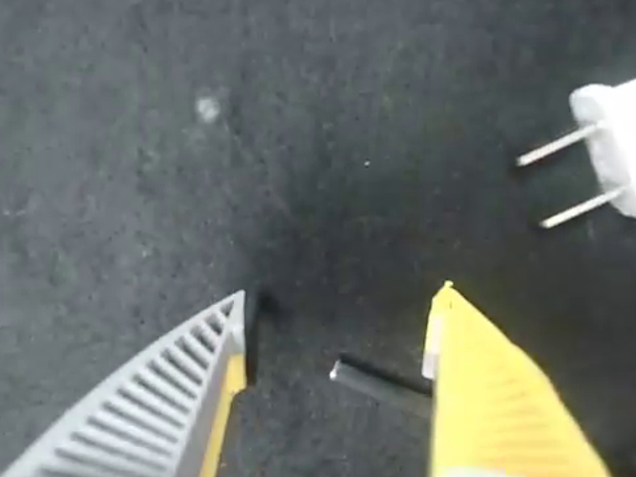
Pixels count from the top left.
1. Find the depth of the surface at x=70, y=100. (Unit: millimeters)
110 mm
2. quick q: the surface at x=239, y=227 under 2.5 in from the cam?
nope
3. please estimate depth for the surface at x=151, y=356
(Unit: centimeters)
10.2 cm
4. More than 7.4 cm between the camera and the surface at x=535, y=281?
yep
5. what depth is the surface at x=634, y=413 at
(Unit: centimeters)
13.3 cm
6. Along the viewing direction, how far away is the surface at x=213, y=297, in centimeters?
12.4 cm
